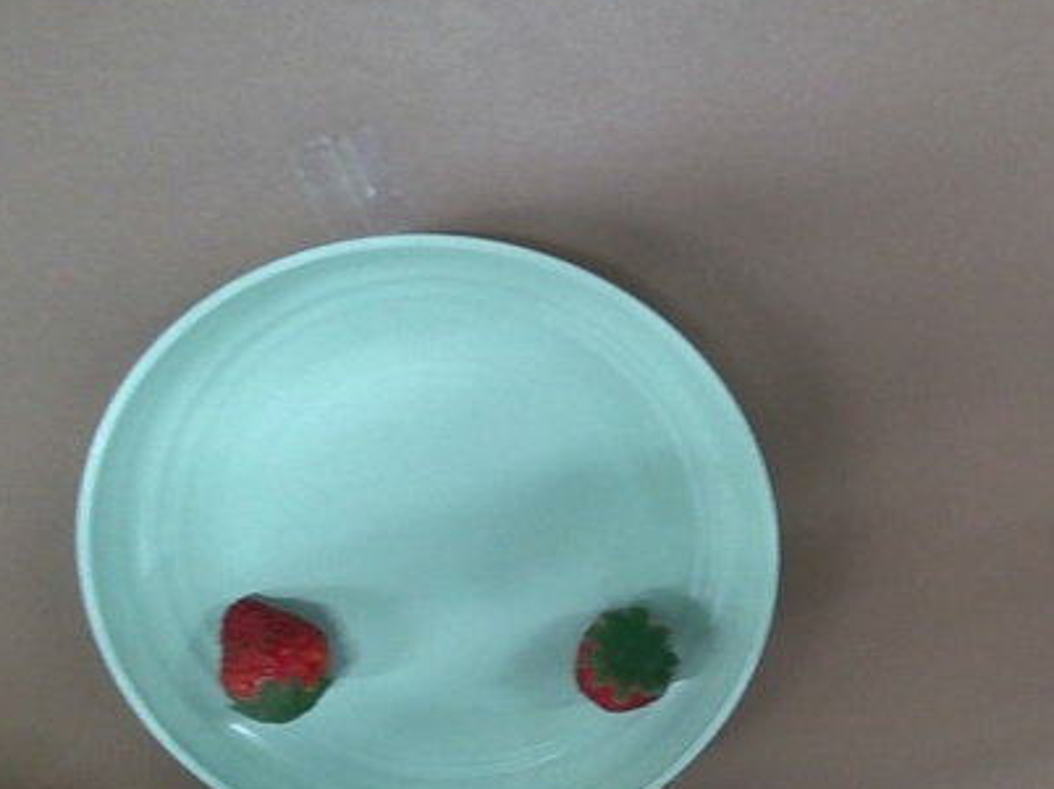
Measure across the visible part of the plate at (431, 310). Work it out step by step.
Actual span: about 19.7 cm
Opposite edges: (77, 547), (780, 547)
Apparent span = 780 - 77 = 703 px
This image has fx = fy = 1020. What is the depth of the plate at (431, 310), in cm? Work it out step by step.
Depth = focal length * actual span / apparent span = 1020 * 19.7 / 703 = 28.6 cm
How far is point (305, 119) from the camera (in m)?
0.273
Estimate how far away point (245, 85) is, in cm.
26.9
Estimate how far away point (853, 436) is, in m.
0.321
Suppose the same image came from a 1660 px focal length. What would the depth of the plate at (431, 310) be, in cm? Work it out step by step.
Depth = focal length * actual span / apparent span = 1660 * 19.7 / 703 = 46.5 cm
